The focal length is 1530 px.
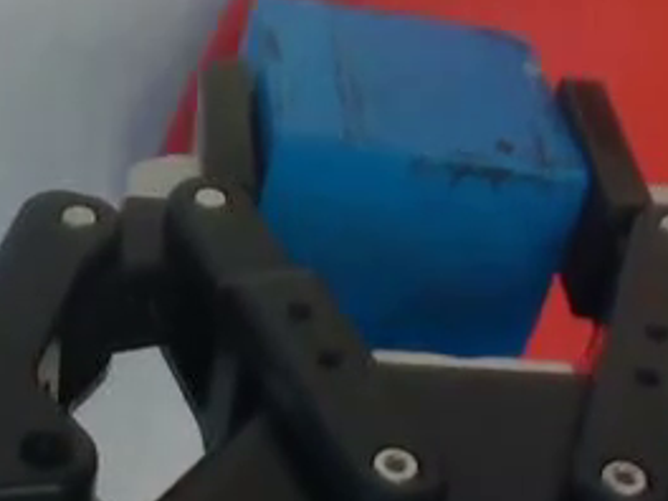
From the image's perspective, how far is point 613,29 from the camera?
0.400 meters

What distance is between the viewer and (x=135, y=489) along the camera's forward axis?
474mm

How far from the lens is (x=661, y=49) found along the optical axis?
1.332 ft

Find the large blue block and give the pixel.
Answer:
[408,175]

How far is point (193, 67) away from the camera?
388 millimetres

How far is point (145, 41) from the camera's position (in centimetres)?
38.1
